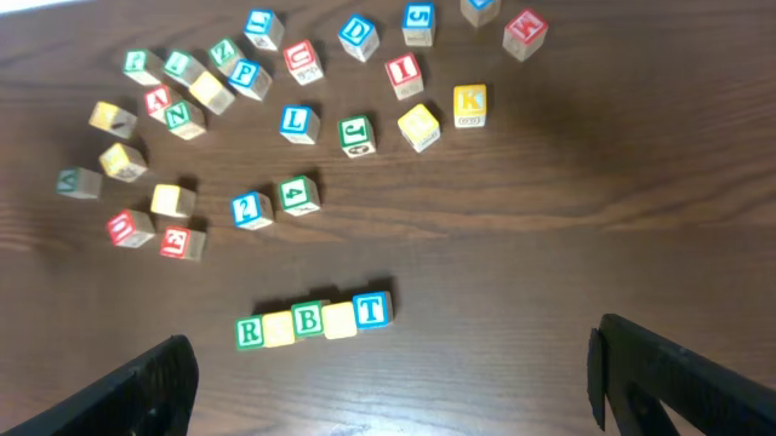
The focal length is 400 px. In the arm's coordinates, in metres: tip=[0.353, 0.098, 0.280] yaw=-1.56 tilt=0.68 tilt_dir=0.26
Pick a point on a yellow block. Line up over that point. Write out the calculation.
Yellow block: at (337, 314)
Spot straight below the gripper: (445, 321)
Error right in the picture ≈ -0.097 m
Error up in the picture ≈ 0.006 m
Picture right, in the arm's axes = (cos(yaw), sin(yaw)) = (cos(-1.56), sin(-1.56)) = (0.011, -1.000)
Picture up, in the arm's axes = (-sin(yaw), cos(yaw)) = (1.000, 0.011)
Move = error right × picture right + error up × picture up = -0.097 × (0.011, -1.000) + 0.006 × (1.000, 0.011) = (0.005, 0.097) m
Target = tip + move = (0.353, 0.098) + (0.005, 0.097) = (0.358, 0.195) m
Distance to move = √(0.005² + 0.097²) = 0.097 m
Already lined up (within 0.02 m)? 0.097 ≥ 0.02, so no
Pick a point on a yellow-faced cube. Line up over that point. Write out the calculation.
Yellow-faced cube: at (418, 125)
Spot straight below the gripper: (445, 321)
Error right in the picture ≈ -0.019 m
Error up in the picture ≈ 0.185 m
Picture right, in the arm's axes = (cos(yaw), sin(yaw)) = (cos(-1.56), sin(-1.56)) = (0.011, -1.000)
Picture up, in the arm's axes = (-sin(yaw), cos(yaw)) = (1.000, 0.011)
Move = error right × picture right + error up × picture up = -0.019 × (0.011, -1.000) + 0.185 × (1.000, 0.011) = (0.185, 0.021) m
Target = tip + move = (0.353, 0.098) + (0.185, 0.021) = (0.538, 0.119) m
Distance to move = √(0.185² + 0.021²) = 0.186 m
Already lined up (within 0.02 m)? 0.186 ≥ 0.02, so no
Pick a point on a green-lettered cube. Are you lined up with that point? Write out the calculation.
Green-lettered cube: at (300, 201)
Spot straight below the gripper: (445, 321)
Error right in the picture ≈ -0.138 m
Error up in the picture ≈ 0.114 m
Picture right, in the arm's axes = (cos(yaw), sin(yaw)) = (cos(-1.56), sin(-1.56)) = (0.011, -1.000)
Picture up, in the arm's axes = (-sin(yaw), cos(yaw)) = (1.000, 0.011)
Move = error right × picture right + error up × picture up = -0.138 × (0.011, -1.000) + 0.114 × (1.000, 0.011) = (0.112, 0.139) m
Target = tip + move = (0.353, 0.098) + (0.112, 0.139) = (0.465, 0.237) m
Distance to move = √(0.112² + 0.139²) = 0.179 m
Lined up (within 0.02 m)? 0.179 ≥ 0.02, so no
